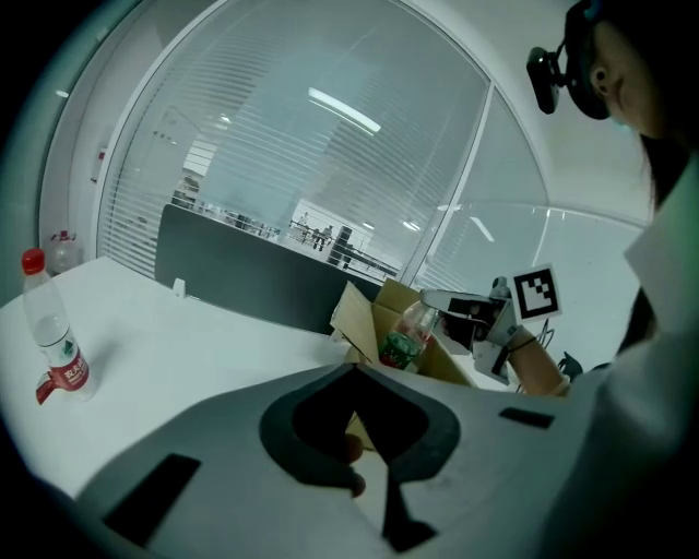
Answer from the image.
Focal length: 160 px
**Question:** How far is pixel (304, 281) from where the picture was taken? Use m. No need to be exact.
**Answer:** 0.49m

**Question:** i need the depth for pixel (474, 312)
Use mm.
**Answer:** 187mm

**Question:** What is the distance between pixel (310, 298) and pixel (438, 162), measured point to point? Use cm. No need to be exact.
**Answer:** 71cm

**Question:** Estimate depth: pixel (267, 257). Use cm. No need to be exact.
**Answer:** 43cm

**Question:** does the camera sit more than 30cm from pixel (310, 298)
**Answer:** Yes

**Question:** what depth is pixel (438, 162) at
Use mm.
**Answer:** 525mm

